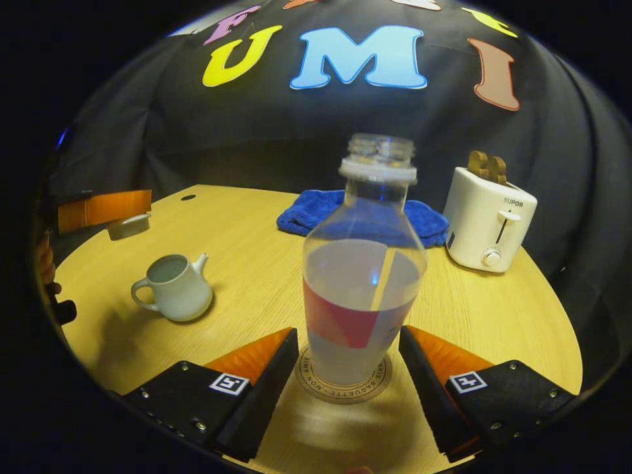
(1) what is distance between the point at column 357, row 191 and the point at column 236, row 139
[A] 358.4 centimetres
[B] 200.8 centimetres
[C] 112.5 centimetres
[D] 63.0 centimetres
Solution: [D] 63.0 centimetres
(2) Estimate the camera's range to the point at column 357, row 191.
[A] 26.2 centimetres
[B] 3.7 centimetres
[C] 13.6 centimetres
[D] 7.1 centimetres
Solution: [D] 7.1 centimetres
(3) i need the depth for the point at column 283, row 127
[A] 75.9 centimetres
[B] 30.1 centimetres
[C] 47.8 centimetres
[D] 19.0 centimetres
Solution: [C] 47.8 centimetres
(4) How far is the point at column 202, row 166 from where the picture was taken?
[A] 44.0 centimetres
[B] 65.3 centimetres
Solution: [B] 65.3 centimetres
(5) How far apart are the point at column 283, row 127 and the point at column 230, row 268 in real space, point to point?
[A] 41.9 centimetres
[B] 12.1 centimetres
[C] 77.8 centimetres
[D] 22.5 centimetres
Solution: [A] 41.9 centimetres
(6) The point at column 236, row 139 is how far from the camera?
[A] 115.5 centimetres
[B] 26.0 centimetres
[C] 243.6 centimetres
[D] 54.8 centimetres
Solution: [D] 54.8 centimetres
